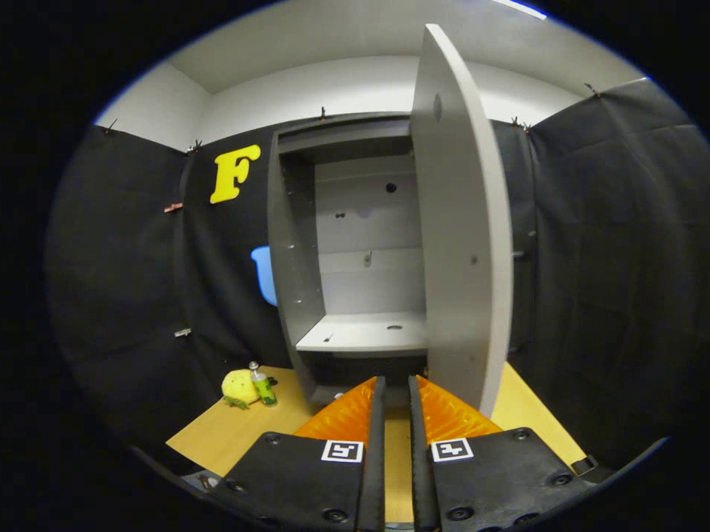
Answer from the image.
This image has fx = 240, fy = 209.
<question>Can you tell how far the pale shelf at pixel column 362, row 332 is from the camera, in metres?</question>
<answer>0.588 metres</answer>
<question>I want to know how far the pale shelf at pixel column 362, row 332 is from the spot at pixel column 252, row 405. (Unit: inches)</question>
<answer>21.0 inches</answer>
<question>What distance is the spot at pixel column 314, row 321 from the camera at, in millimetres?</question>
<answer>668 millimetres</answer>
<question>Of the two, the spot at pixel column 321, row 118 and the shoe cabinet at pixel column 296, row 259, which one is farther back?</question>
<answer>the spot at pixel column 321, row 118</answer>
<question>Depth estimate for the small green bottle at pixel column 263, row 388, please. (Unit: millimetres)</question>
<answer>629 millimetres</answer>
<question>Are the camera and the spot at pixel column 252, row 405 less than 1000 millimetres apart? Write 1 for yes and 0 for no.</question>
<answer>1</answer>
